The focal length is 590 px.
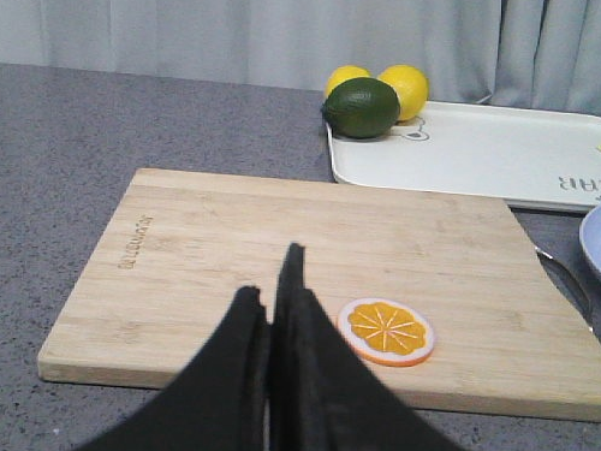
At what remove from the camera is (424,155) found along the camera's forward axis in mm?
650

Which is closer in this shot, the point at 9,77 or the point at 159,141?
the point at 159,141

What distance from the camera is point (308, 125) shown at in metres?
0.702

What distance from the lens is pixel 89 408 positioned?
0.313 metres

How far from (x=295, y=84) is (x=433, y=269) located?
0.469 m

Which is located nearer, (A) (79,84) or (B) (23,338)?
(B) (23,338)

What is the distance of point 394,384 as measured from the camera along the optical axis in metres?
0.328

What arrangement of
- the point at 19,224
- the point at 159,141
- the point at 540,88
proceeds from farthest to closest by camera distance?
the point at 540,88, the point at 159,141, the point at 19,224

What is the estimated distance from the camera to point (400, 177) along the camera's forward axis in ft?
1.953

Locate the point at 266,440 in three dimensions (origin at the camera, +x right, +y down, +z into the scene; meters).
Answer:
(-0.006, 0.039, 0.110)

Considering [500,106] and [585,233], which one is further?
[500,106]

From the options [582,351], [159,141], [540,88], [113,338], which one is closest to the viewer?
[113,338]

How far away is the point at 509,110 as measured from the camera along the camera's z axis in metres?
0.778

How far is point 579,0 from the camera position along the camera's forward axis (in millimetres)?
770

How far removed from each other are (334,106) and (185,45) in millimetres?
265

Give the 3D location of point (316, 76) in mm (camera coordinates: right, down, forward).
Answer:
(23, -209, 818)

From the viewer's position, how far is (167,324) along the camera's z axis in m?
0.351

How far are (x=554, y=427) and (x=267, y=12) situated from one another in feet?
2.006

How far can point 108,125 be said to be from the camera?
64.4 centimetres

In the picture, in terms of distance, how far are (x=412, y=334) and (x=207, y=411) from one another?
0.980ft

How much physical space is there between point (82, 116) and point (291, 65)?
0.295 m

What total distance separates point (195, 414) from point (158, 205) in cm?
41.1

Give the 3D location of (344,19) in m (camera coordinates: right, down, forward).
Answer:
(0.058, -0.274, 0.776)
